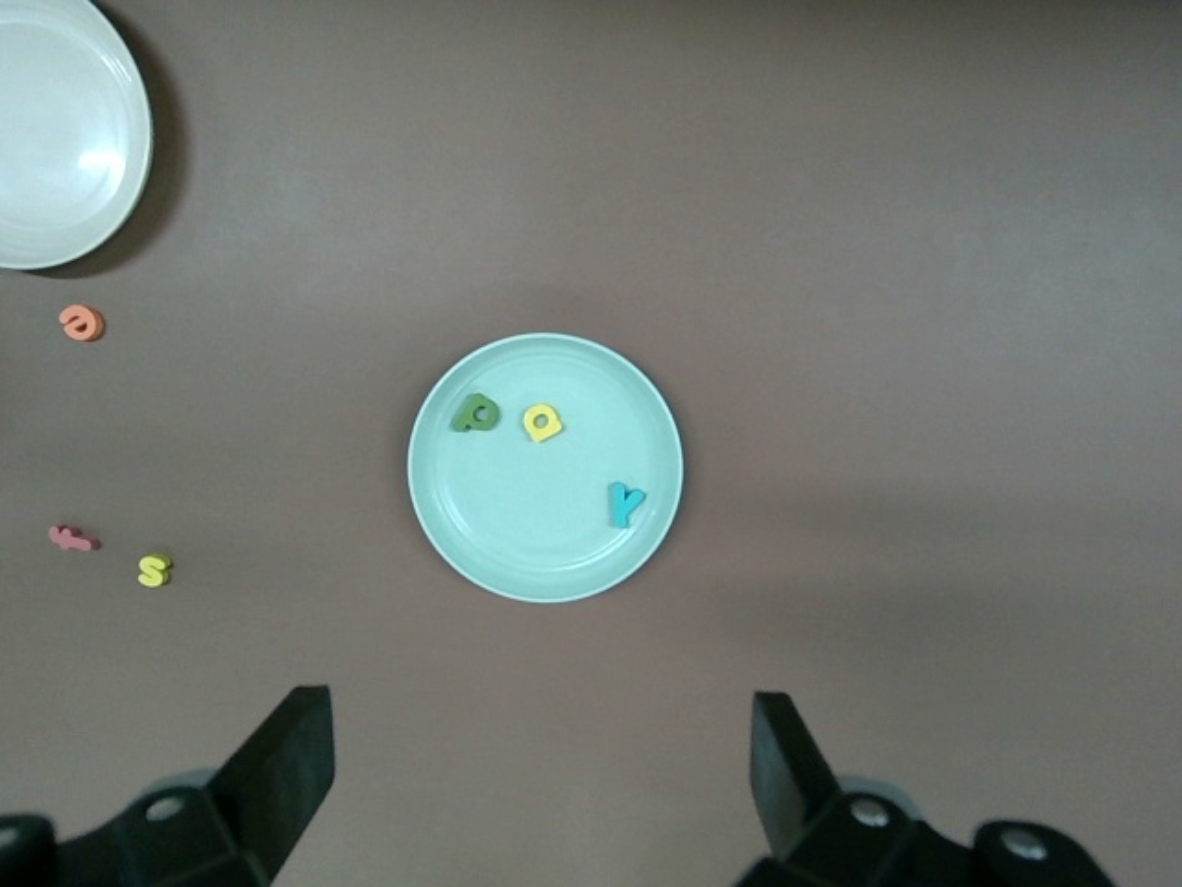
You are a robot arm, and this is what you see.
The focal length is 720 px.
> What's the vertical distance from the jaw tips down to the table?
I'd estimate 38.2 cm.
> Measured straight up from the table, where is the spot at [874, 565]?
Its height is 0.0 cm.
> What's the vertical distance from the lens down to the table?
The camera is at 53.4 cm.
